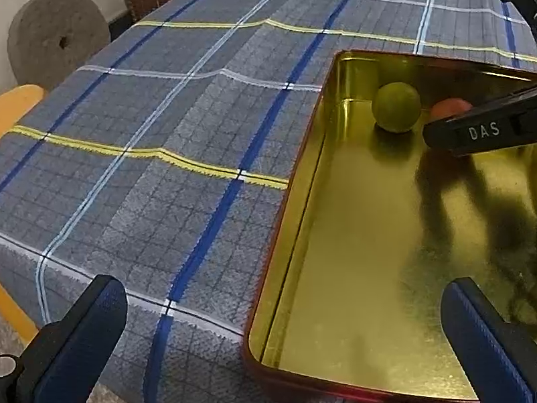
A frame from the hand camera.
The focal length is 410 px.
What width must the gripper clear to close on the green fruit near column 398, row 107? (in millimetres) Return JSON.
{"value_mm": 35}

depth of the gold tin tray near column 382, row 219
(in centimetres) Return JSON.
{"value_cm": 24.4}

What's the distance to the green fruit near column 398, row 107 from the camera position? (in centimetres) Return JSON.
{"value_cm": 28.0}

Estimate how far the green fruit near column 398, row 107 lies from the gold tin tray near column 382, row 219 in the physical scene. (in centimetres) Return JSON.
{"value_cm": 8.4}

